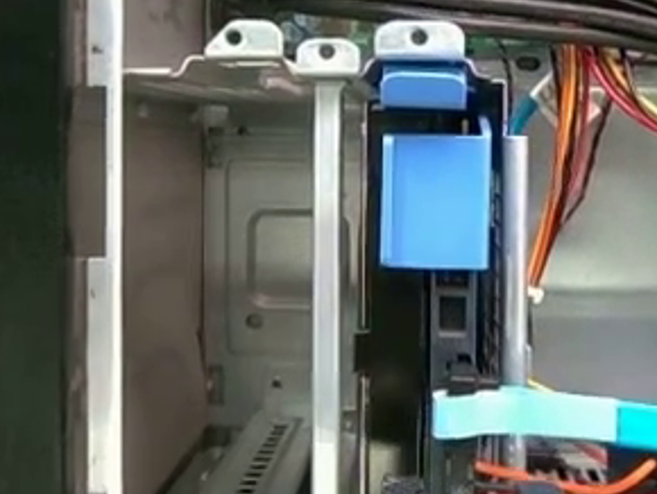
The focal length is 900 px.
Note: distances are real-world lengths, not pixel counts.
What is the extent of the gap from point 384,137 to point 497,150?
1.00 inches

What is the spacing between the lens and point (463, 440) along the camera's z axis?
0.183 metres

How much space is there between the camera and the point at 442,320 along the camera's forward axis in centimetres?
18.1

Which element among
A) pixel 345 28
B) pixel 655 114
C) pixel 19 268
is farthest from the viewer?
pixel 345 28

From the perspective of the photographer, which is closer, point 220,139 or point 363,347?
point 363,347

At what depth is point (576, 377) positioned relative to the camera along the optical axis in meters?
0.330

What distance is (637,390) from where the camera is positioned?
0.327 m

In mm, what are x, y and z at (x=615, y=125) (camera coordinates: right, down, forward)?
(106, -45, 320)

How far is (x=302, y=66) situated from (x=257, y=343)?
0.181 meters

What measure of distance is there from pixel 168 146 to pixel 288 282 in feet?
0.244

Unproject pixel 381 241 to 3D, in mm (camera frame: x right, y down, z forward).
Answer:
(11, -1, 175)

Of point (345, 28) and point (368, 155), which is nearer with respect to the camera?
point (368, 155)

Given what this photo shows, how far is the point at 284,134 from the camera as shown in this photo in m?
0.330

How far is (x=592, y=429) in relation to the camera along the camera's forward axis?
0.167 meters

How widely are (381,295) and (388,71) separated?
0.146ft

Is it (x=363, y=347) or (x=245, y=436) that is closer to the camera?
(x=363, y=347)

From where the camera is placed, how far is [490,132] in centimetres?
17.4

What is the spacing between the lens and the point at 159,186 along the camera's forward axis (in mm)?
279

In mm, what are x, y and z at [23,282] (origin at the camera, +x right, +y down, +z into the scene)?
(-54, 6, 167)

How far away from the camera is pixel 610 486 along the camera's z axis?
0.184 metres

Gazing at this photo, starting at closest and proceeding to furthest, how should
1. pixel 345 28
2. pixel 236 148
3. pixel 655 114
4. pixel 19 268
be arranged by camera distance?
pixel 19 268 < pixel 655 114 < pixel 345 28 < pixel 236 148

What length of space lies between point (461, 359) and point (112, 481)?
70 mm
